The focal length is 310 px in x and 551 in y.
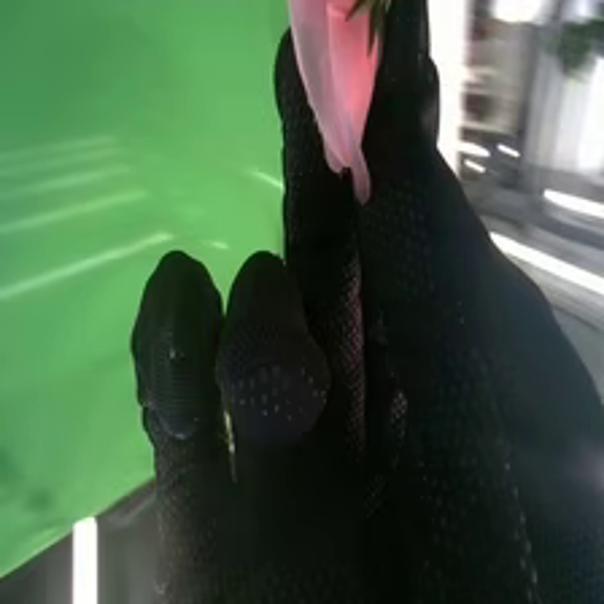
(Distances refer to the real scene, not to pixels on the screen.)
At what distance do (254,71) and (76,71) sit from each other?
0.544 meters

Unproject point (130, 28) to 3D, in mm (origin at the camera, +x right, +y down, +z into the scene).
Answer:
(-522, -459, 906)

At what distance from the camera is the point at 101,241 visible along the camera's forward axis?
3.381 ft

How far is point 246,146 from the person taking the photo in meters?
1.169

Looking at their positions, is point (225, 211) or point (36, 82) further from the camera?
point (225, 211)

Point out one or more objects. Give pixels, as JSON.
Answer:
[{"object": "flower", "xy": [333, 68]}]

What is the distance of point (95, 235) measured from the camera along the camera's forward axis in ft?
3.336

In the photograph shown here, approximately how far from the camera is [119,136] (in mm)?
973

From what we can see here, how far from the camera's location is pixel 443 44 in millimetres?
2735

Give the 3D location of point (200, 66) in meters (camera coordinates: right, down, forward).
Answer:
(-0.349, -0.442, 1.018)

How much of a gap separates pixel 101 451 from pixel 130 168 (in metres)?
0.672

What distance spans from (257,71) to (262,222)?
0.327 meters

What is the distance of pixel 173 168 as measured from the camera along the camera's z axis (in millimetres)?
1078

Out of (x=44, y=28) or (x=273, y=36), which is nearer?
(x=44, y=28)

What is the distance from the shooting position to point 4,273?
0.906 m

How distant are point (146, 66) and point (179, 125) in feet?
0.446

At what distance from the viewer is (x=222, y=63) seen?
105.0cm
